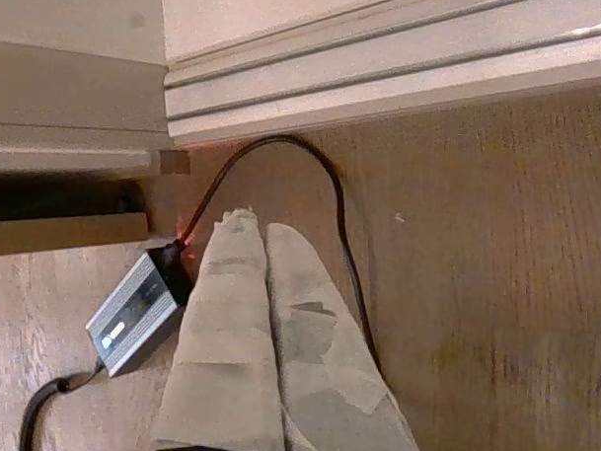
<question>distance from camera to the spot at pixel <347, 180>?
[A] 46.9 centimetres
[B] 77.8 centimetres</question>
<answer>B</answer>
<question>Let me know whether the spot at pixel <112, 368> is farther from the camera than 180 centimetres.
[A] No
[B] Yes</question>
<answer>A</answer>
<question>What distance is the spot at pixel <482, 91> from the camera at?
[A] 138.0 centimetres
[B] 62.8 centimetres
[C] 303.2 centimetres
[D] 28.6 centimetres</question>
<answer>B</answer>
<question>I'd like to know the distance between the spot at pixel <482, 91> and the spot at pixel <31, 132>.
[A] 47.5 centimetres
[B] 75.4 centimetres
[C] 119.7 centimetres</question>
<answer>A</answer>
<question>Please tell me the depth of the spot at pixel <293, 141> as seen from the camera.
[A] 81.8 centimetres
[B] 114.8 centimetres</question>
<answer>A</answer>
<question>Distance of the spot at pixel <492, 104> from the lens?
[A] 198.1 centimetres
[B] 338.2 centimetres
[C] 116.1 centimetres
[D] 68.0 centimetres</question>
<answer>D</answer>
